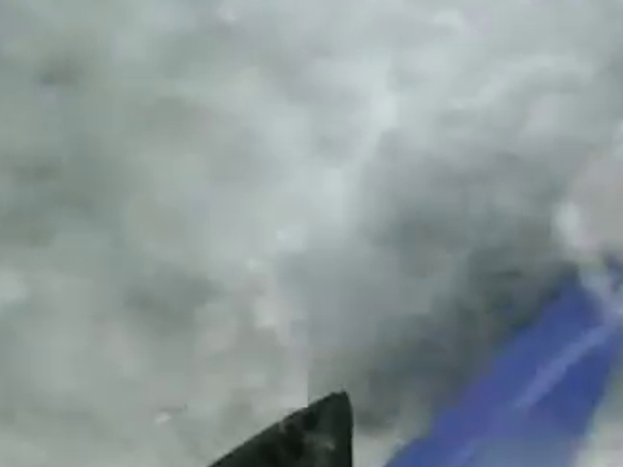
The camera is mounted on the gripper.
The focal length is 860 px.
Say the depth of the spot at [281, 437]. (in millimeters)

approx. 115 millimeters

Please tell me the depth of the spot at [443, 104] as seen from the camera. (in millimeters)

approx. 100 millimeters

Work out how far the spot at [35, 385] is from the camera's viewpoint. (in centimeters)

approx. 12.3 centimeters

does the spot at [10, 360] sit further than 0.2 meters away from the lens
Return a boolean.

false

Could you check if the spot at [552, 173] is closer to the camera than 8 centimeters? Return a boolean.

false

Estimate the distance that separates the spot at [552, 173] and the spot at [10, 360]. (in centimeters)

approx. 7.5 centimeters

